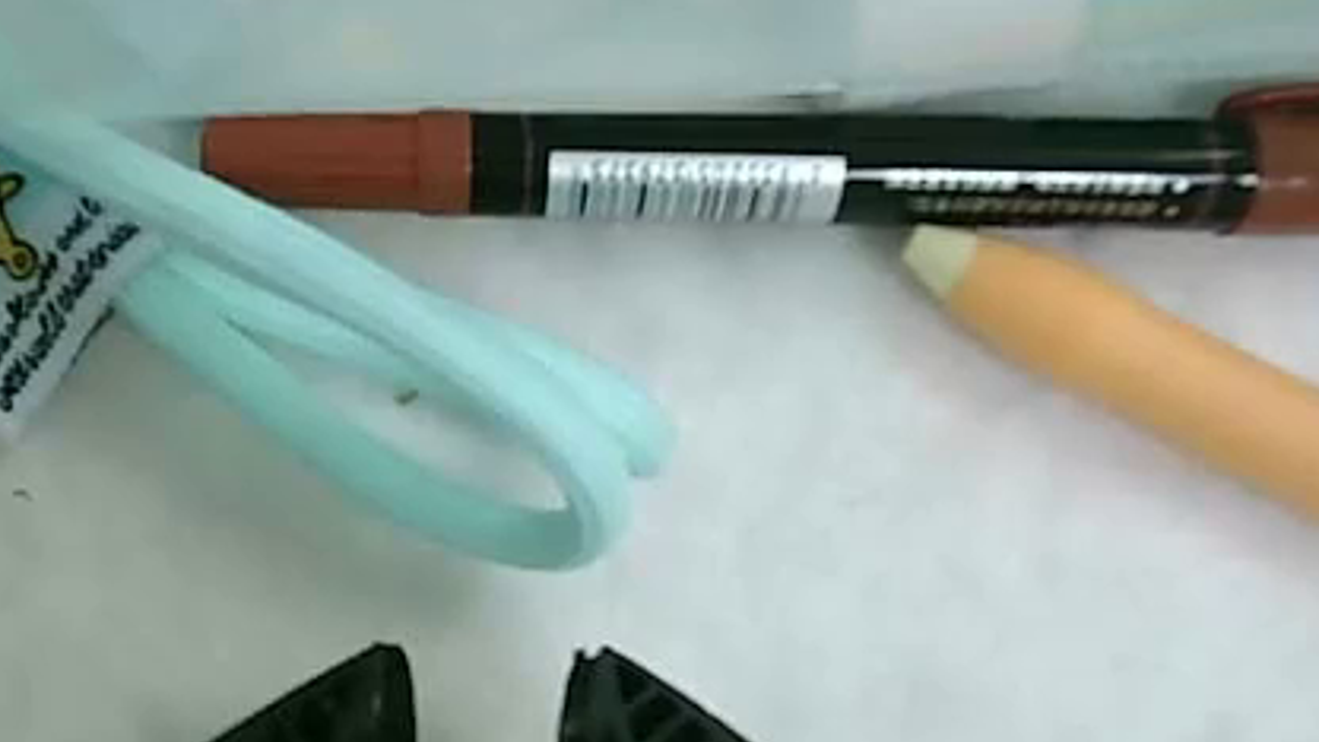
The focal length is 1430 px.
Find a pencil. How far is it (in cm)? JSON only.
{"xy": [1241, 416], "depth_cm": 17.5}
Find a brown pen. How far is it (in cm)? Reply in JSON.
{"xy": [816, 175], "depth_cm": 17.2}
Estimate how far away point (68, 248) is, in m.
0.17
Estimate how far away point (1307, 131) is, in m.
0.17
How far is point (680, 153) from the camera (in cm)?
17.1
